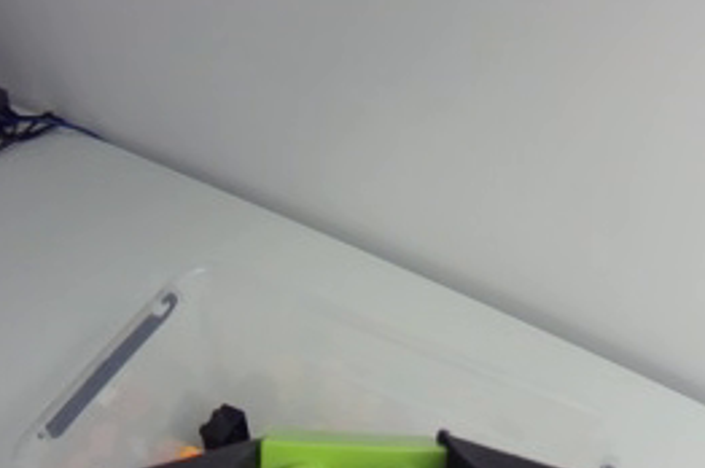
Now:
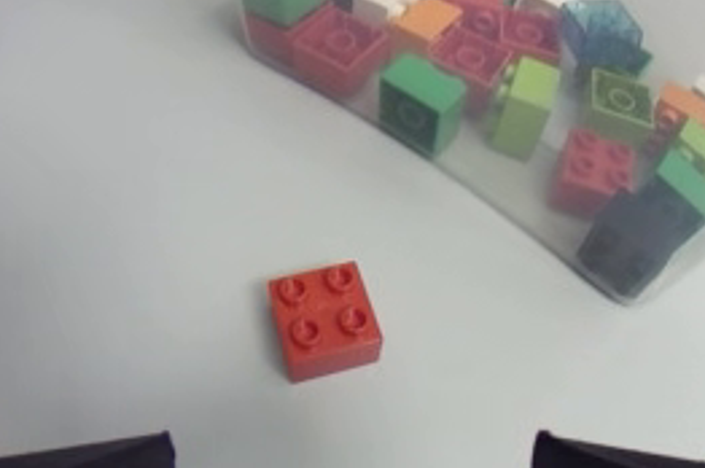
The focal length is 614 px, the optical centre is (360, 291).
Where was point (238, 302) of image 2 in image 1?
out of view
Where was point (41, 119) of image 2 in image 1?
out of view
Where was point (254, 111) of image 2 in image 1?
out of view
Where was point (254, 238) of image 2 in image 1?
out of view
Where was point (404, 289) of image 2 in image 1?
out of view
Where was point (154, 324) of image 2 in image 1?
out of view
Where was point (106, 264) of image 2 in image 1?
out of view
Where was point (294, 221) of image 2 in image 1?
out of view
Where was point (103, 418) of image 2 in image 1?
out of view
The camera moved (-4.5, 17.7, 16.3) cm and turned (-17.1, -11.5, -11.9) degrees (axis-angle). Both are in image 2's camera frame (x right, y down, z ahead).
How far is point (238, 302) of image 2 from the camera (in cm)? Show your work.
Match in image 1: out of view, so can't triangulate
Estimated depth ≈ 22.3 cm
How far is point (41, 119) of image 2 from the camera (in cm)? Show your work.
Match in image 1: out of view, so can't triangulate
Estimated depth ≈ 26.3 cm
